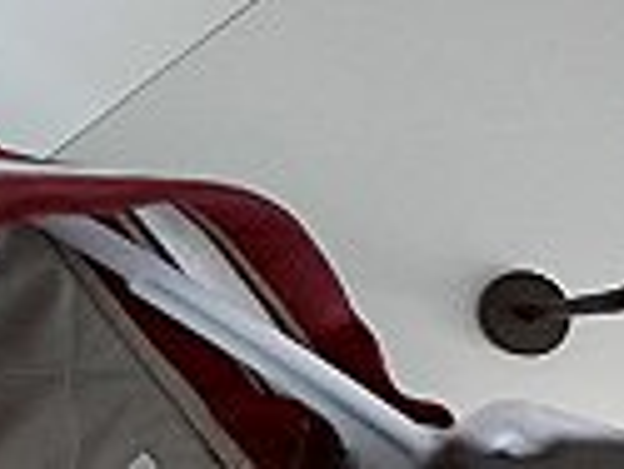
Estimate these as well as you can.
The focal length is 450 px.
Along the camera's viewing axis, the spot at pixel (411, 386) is 9in out.
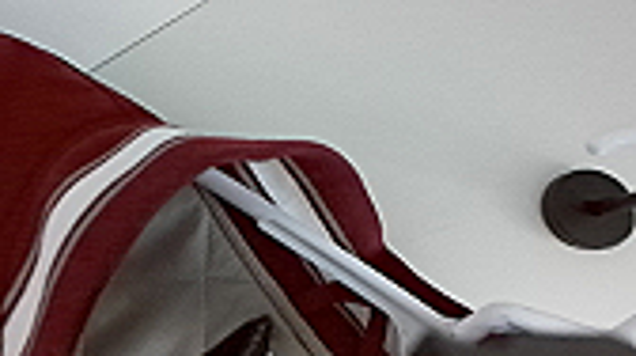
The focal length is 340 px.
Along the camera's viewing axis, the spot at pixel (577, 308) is 7in out.
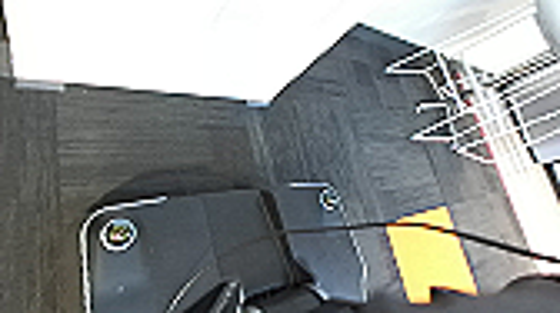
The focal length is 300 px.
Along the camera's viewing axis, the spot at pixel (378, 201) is 55in out.
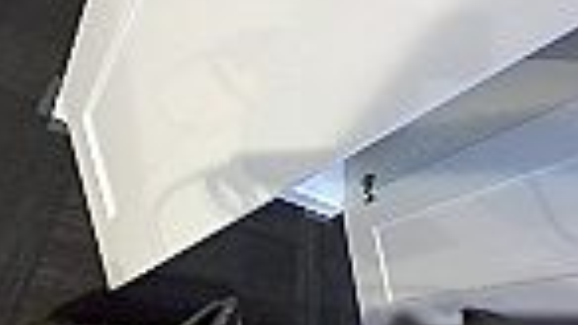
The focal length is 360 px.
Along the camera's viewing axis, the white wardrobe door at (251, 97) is 11in out.
